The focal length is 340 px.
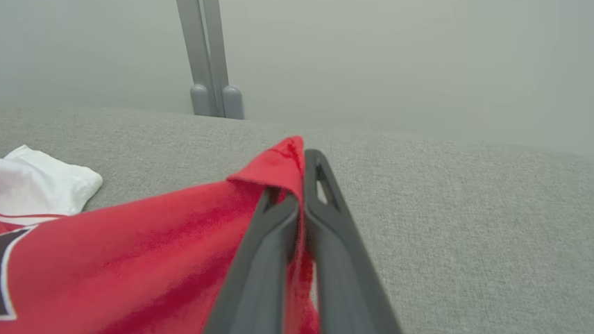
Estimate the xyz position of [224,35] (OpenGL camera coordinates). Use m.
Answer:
(-0.136, 0.248, -0.620)

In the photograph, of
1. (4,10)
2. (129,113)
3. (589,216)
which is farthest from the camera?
(4,10)

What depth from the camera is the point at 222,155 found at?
344mm

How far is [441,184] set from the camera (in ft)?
1.068

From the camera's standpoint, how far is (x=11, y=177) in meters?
0.278

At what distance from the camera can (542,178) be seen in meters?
0.343

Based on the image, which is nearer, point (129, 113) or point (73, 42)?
point (129, 113)

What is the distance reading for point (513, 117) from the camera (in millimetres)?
665

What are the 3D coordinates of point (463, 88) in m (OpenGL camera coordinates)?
(0.313, 0.148, -0.637)

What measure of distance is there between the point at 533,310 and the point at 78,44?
0.813m

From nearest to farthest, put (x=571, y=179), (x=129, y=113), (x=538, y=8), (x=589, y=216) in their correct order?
(x=589, y=216) < (x=571, y=179) < (x=129, y=113) < (x=538, y=8)

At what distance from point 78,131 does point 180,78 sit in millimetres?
355

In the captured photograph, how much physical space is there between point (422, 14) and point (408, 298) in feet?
1.588

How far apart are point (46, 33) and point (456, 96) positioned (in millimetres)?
827

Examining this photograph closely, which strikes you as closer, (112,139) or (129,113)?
(112,139)

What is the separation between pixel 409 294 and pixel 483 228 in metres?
0.096

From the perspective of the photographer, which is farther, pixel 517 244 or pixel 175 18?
pixel 175 18

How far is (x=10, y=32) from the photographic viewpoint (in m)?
0.652

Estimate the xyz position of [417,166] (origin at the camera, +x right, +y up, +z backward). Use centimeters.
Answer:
(12.1, 0.1, -34.8)

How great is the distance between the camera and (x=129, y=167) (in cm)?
32.2

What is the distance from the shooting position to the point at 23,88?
29.36 inches

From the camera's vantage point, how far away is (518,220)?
0.298m

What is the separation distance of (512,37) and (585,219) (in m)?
0.388
